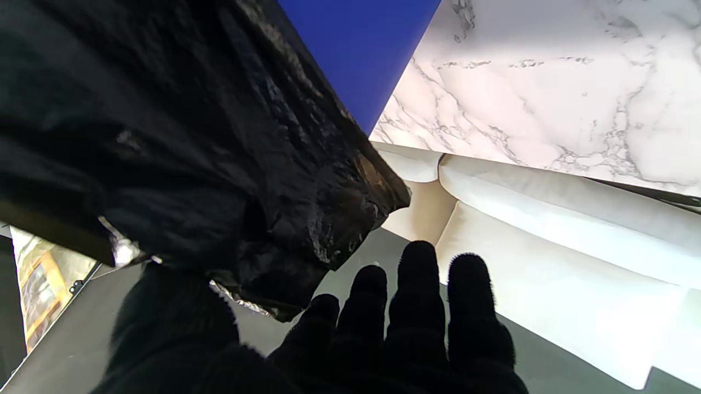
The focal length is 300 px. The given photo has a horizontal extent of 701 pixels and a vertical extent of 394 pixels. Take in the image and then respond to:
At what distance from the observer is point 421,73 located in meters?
0.310

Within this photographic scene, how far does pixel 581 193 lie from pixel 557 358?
24.5cm

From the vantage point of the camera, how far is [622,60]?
0.201 m

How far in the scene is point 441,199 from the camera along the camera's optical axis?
55.5 centimetres

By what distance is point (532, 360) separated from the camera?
1.338 feet

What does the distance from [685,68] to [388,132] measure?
30.0cm

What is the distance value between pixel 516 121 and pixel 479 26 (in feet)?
0.348

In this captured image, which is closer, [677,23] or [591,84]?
[677,23]

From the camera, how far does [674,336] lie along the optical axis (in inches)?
14.19

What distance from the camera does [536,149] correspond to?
31.5cm

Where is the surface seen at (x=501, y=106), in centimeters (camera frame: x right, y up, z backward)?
(15.4, 10.0, -29.2)

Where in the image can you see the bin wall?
(362, 48)

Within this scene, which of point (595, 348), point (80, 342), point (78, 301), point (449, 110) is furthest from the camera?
point (78, 301)

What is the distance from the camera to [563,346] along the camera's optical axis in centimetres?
39.8

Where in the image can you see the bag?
(191, 137)

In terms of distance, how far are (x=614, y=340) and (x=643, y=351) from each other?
30mm

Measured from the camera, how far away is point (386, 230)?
1.848 feet

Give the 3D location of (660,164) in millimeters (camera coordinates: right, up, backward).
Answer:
(272, 38, -252)

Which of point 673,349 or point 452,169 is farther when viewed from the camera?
point 452,169
